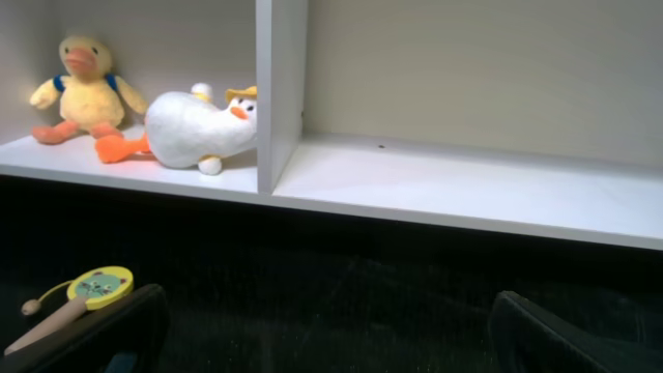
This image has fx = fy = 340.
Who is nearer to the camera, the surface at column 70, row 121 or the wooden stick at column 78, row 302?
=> the wooden stick at column 78, row 302
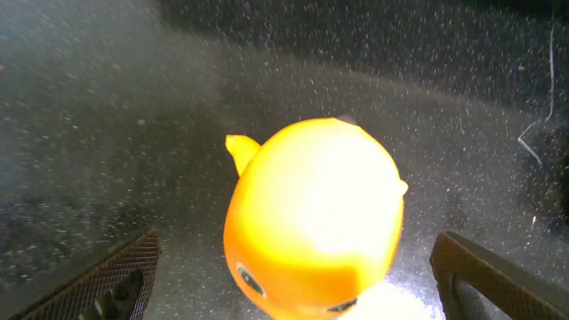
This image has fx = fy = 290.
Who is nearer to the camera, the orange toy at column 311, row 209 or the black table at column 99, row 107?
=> the orange toy
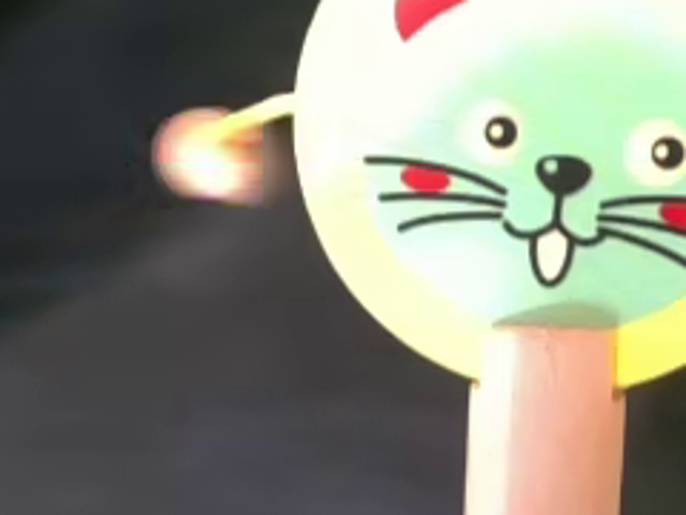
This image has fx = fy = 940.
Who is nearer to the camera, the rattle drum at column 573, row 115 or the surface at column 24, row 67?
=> the rattle drum at column 573, row 115
